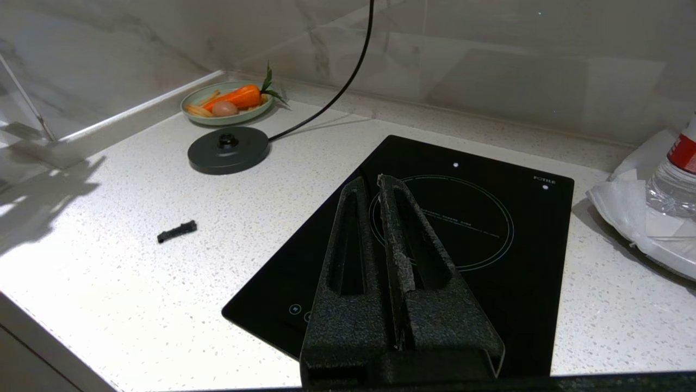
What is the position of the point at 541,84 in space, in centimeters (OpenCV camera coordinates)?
(29.7, -17.7, 53.7)

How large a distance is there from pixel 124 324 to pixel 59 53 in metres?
0.472

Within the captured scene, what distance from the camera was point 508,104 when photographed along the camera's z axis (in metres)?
0.580

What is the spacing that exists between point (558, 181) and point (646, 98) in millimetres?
158

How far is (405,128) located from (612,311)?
42.9 centimetres

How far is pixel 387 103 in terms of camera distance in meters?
0.687

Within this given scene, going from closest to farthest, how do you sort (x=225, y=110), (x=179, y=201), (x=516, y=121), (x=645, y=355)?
(x=645, y=355) < (x=179, y=201) < (x=516, y=121) < (x=225, y=110)

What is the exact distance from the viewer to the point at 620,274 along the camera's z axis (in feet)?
1.298

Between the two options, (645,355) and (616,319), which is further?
(616,319)

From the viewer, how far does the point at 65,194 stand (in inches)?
21.82

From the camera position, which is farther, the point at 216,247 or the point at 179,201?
the point at 179,201

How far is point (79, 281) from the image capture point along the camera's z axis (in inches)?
16.44

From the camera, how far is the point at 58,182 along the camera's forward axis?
0.579 metres

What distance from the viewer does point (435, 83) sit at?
24.46 inches

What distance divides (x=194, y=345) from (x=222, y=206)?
0.218 metres

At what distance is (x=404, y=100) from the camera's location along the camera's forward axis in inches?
26.50

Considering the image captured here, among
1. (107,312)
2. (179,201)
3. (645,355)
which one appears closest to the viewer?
(645,355)

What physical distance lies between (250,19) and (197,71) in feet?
0.562

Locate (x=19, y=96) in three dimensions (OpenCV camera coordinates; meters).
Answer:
(-0.516, -0.161, 0.545)

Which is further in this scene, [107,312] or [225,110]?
[225,110]

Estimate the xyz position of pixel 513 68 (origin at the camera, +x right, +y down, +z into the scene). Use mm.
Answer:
(257, -204, 544)

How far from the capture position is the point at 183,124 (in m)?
0.720

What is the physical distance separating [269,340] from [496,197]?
0.356 metres
